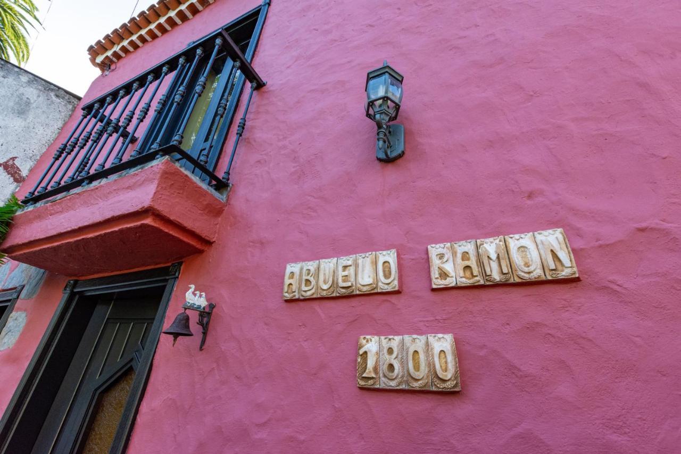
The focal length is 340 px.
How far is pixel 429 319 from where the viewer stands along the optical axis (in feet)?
4.49

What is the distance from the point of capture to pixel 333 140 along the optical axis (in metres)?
2.12

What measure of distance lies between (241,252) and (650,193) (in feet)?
6.45

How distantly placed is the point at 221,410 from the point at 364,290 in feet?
3.04

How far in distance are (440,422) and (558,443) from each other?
355 mm

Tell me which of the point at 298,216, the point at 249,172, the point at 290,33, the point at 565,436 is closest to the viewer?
the point at 565,436

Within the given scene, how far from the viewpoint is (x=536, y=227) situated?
136 cm

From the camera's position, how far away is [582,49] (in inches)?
64.9

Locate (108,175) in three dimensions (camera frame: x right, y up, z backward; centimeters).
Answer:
(-165, 36, -240)

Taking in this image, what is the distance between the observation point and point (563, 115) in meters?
1.52

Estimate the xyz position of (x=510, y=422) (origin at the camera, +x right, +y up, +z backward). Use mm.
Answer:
(559, -643, -1110)

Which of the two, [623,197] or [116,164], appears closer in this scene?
[623,197]

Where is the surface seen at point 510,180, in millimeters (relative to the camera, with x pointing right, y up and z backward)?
(748, 204, -1485)

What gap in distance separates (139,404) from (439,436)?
1.69 metres

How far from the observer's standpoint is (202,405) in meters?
1.72

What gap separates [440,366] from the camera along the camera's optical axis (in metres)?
1.25

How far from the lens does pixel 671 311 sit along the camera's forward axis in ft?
3.52

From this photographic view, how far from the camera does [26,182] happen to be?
4242 millimetres

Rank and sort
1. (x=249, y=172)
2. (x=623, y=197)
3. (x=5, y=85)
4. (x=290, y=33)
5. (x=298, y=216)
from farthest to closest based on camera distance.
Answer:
(x=5, y=85) → (x=290, y=33) → (x=249, y=172) → (x=298, y=216) → (x=623, y=197)

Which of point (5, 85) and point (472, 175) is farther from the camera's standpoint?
point (5, 85)

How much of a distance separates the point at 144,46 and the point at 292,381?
17.1ft

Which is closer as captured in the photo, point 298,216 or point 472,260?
point 472,260

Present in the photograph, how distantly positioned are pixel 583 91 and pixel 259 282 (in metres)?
1.86
